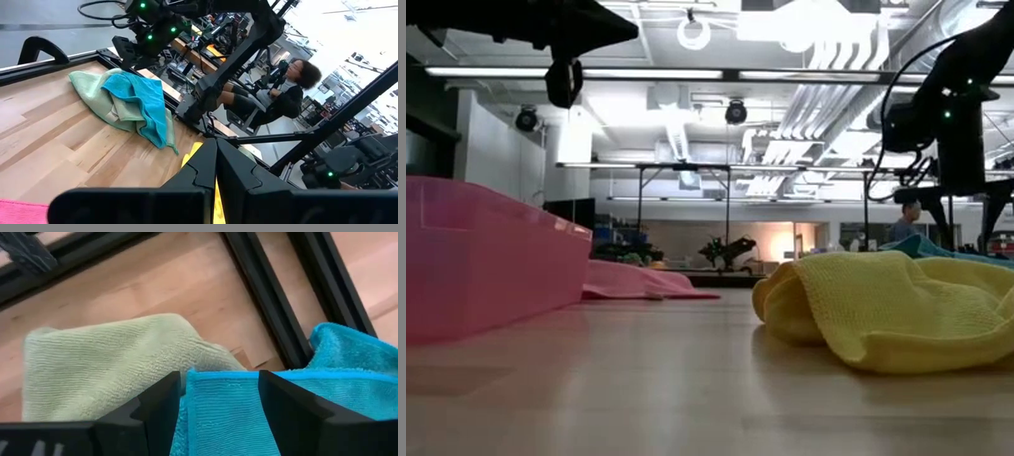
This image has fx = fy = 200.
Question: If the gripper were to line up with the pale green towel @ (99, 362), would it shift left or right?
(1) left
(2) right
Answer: 1

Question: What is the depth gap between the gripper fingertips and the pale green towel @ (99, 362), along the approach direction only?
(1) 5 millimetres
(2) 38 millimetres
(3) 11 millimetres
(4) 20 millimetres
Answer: 2

